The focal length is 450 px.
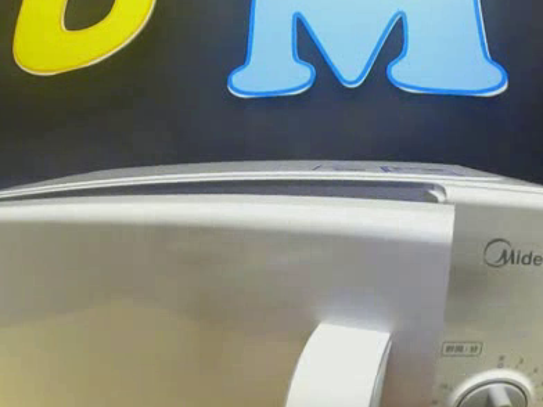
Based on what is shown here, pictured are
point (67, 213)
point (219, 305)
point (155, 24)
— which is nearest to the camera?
point (219, 305)

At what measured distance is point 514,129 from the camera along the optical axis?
0.521 metres

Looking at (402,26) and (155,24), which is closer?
(402,26)

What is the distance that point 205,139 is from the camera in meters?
0.616

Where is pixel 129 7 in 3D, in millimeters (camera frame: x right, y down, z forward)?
(-219, -359, 614)

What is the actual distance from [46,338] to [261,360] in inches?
4.44

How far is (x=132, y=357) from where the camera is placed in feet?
0.514

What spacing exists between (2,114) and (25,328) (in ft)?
2.075

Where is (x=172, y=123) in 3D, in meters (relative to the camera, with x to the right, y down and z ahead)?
(-0.138, -0.133, 0.622)

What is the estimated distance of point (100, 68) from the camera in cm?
63.1

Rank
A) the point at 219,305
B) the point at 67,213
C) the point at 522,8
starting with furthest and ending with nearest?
the point at 522,8 → the point at 67,213 → the point at 219,305

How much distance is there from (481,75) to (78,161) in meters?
0.573

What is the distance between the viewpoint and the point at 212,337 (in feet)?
0.458

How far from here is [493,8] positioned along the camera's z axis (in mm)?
503

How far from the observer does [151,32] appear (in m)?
0.613

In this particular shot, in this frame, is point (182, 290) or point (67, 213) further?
point (67, 213)

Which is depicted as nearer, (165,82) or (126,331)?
(126,331)

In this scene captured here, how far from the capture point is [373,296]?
4.72 inches

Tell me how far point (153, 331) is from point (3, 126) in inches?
27.18

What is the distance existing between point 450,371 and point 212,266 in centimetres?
12.5

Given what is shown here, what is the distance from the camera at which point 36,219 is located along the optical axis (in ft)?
0.568

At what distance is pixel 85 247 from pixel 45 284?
37 mm

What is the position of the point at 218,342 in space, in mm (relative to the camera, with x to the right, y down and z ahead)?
(-18, 50, 139)
